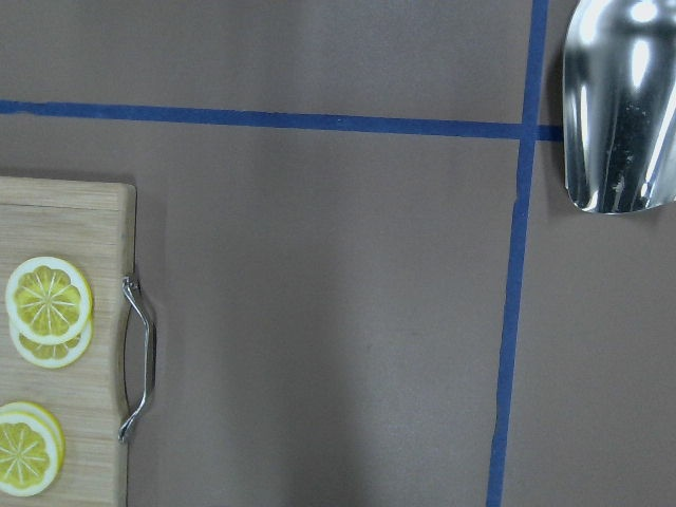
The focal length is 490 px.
farther from lens, the metal scoop near (622, 99) or pixel (413, 427) - pixel (413, 427)
pixel (39, 491) depth - 336 millimetres
depth at pixel (406, 286) - 332 millimetres
viewer distance to pixel (606, 463) - 332 millimetres
depth reading for pixel (421, 163) - 325 millimetres
